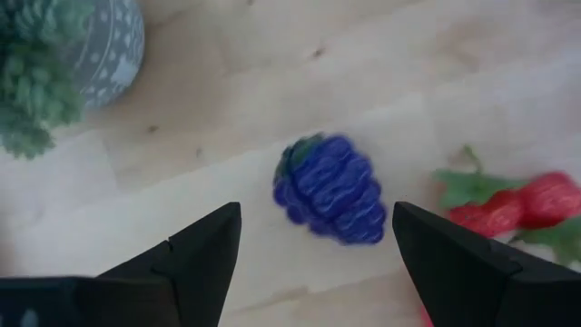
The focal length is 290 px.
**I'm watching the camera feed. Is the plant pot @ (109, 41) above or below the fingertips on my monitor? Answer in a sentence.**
In the 2D image, the plant pot @ (109, 41) is above the fingertips.

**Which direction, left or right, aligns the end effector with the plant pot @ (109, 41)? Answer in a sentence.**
The answer is left.

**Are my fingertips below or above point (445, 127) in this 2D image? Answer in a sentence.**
In the 2D image, the fingertips are below point (445, 127).

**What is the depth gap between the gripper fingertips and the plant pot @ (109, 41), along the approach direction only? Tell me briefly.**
About 5.3 centimetres, forward only.

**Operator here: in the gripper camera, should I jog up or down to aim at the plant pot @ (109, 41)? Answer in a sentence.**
Go up.

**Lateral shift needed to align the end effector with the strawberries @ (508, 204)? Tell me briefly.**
About 8.8 centimetres to the right, I think.

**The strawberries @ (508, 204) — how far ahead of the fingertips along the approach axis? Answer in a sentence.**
That'd be 2.3 centimetres.

